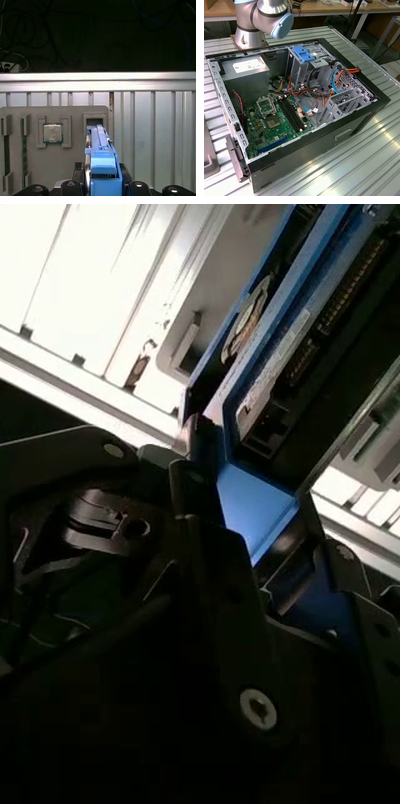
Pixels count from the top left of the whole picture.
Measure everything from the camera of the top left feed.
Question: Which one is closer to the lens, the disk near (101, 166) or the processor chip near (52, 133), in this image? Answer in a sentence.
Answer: The disk is closest.

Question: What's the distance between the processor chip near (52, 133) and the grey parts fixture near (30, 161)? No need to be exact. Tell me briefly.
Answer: Around 72 millimetres.

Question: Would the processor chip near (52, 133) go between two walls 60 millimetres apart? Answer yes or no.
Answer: Yes

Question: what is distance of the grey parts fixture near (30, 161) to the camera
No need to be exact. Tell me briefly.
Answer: About 364 millimetres from the camera.

